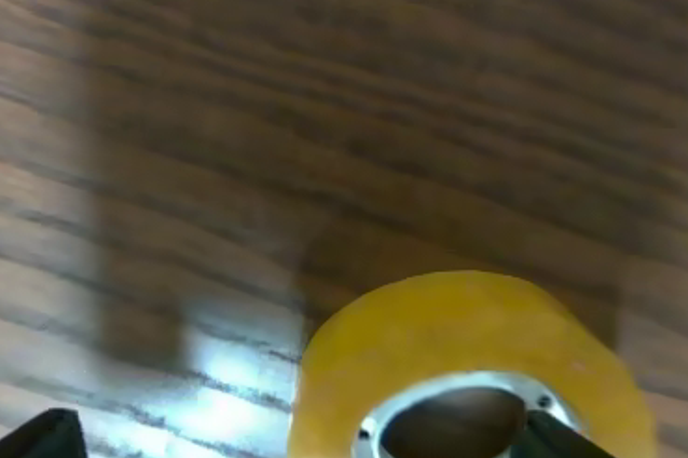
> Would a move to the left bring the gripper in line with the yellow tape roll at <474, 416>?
No
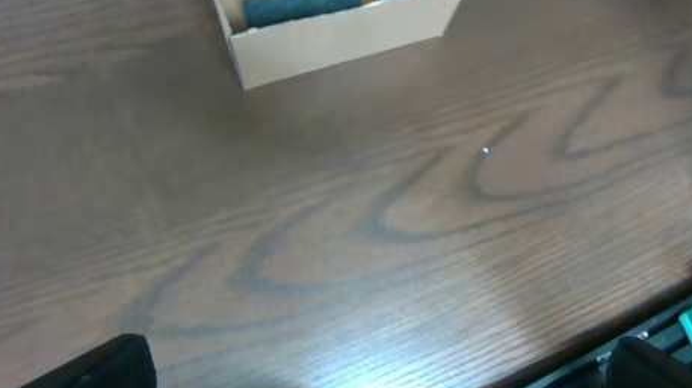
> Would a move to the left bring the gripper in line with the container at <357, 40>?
Yes
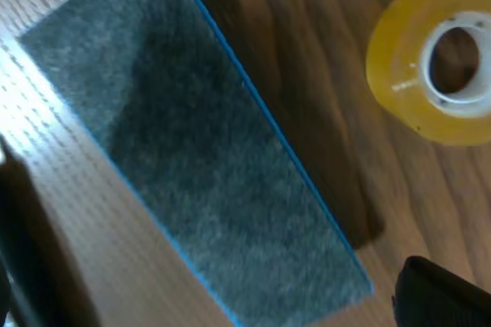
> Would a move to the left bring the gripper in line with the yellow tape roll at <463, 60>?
No
